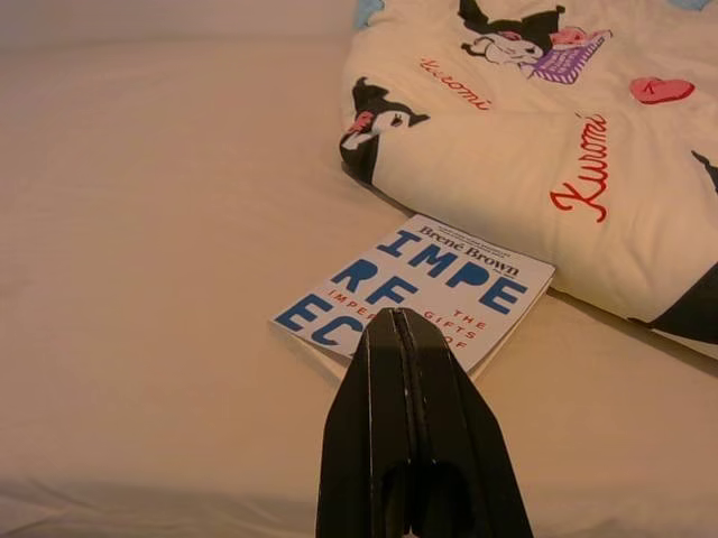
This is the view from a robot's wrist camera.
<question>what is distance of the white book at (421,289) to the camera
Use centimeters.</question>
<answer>35.6 centimeters</answer>
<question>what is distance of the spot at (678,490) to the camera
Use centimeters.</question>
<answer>27.7 centimeters</answer>
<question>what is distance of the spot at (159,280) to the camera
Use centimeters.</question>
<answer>38.3 centimeters</answer>
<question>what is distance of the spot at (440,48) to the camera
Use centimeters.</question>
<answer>66.3 centimeters</answer>
